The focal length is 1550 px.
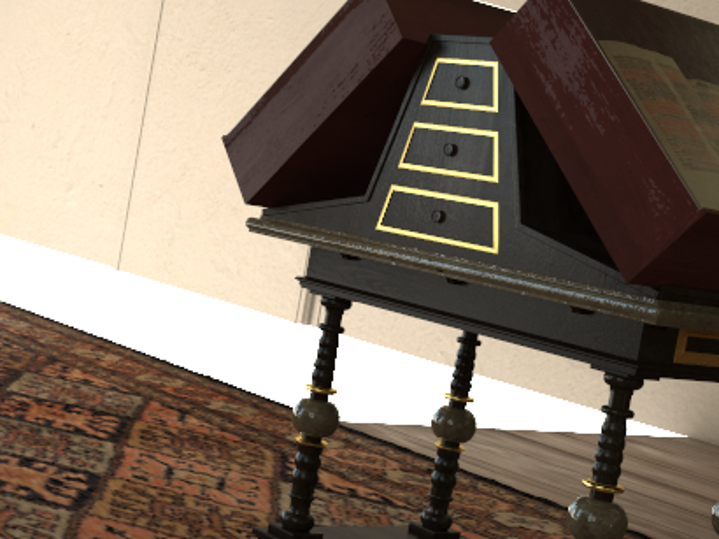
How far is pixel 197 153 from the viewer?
15574 mm

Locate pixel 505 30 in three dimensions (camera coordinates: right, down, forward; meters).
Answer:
(0.38, -0.63, 4.15)

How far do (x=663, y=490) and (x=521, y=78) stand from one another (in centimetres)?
494

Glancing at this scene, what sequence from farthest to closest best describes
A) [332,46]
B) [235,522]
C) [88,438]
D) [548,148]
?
[88,438]
[235,522]
[332,46]
[548,148]

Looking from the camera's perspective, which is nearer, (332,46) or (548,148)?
(548,148)

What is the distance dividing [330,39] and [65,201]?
1326 centimetres

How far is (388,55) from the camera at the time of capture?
4488 mm

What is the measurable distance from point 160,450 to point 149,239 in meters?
9.28

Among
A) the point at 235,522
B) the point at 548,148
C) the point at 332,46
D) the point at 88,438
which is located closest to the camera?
the point at 548,148

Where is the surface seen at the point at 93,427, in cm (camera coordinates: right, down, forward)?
(-124, 73, 717)

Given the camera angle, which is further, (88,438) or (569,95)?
(88,438)

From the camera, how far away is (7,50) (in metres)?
18.9

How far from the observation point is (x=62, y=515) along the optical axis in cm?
543

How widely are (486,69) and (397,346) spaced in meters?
9.08

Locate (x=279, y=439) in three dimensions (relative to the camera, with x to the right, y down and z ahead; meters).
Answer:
(-0.40, 0.85, 7.78)

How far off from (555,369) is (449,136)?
7816mm

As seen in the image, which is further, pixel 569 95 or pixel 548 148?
pixel 548 148

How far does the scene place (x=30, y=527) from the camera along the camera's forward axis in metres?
5.16

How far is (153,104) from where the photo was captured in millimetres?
16233

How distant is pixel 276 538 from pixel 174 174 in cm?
1116

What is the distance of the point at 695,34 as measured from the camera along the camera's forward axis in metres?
4.37

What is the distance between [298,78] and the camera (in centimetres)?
477

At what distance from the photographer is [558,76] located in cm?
400
